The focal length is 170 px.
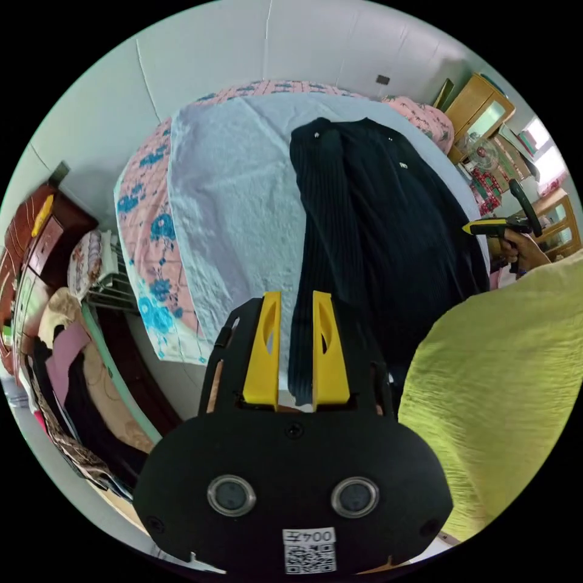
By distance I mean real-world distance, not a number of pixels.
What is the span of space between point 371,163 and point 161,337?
2.121 feet

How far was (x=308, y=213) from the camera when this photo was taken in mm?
295

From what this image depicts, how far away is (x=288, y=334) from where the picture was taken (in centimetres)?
27.6

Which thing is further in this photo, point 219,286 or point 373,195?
point 373,195

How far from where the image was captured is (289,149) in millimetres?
320

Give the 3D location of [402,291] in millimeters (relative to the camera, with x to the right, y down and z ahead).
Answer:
(215, -11, 296)

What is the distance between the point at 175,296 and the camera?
0.844 ft

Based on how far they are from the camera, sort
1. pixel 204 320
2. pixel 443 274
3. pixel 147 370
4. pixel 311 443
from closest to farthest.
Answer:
1. pixel 311 443
2. pixel 204 320
3. pixel 443 274
4. pixel 147 370

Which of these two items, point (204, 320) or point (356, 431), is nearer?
point (356, 431)

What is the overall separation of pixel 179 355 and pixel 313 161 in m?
0.487

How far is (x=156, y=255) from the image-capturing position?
0.262 meters

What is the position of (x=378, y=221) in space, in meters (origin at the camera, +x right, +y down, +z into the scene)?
(0.179, -0.159, 0.314)

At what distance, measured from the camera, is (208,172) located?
29.2 centimetres

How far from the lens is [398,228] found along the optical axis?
0.320 metres

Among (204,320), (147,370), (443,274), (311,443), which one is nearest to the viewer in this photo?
(311,443)

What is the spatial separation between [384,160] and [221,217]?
474mm

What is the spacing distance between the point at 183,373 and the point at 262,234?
1.248 meters

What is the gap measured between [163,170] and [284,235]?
0.393 meters

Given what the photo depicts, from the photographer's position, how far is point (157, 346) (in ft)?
0.880

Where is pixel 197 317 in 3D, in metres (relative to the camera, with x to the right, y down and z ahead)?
(-0.158, 0.034, 0.253)

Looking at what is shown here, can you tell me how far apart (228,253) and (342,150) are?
15.62 inches

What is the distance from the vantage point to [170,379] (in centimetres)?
100.6

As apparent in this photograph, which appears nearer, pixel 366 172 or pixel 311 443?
pixel 311 443
